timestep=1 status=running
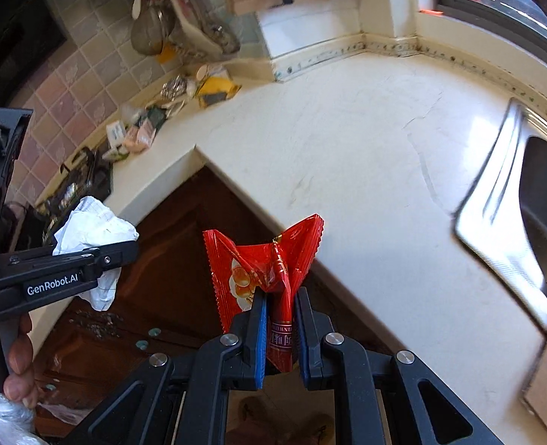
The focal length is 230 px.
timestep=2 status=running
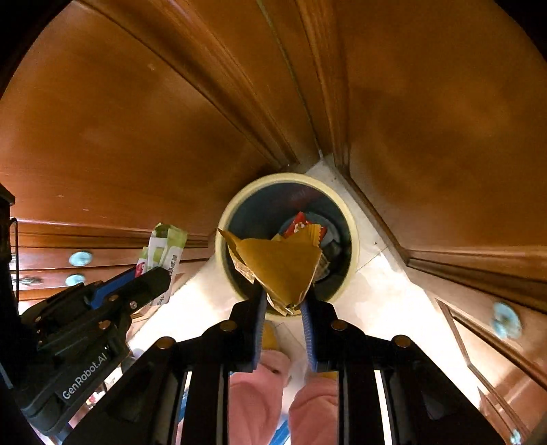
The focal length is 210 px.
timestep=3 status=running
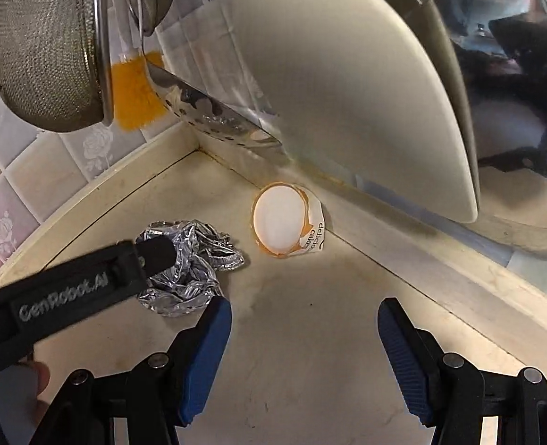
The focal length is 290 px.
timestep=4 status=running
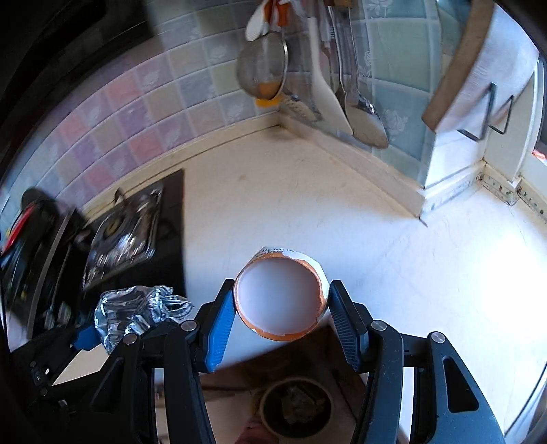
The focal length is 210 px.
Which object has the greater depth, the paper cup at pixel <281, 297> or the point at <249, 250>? It's the point at <249, 250>.
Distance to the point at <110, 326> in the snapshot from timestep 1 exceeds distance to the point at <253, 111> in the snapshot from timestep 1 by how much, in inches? About 2.6 inches further away.
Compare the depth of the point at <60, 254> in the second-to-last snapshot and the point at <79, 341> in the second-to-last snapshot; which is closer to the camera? The point at <79, 341> in the second-to-last snapshot, it seems.
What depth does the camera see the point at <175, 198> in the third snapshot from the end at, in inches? Around 13.7 inches.
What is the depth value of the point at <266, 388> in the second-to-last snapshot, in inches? 5.3 inches.
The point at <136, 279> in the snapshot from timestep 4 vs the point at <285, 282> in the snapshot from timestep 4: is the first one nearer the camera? Nope.
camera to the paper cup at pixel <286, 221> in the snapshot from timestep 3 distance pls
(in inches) Looks like 7.4 inches.
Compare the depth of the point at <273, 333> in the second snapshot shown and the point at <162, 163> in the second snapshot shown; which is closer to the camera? The point at <162, 163> in the second snapshot shown is the nearer one.
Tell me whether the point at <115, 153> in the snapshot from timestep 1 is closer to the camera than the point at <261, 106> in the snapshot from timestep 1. Nope.
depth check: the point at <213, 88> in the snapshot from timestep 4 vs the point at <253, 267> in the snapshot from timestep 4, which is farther The point at <213, 88> in the snapshot from timestep 4 is the more distant one.
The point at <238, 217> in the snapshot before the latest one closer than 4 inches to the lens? Nope.
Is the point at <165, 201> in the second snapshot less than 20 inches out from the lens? Yep.
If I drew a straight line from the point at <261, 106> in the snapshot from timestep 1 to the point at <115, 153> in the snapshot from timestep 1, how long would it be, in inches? About 12.2 inches, straight-line.
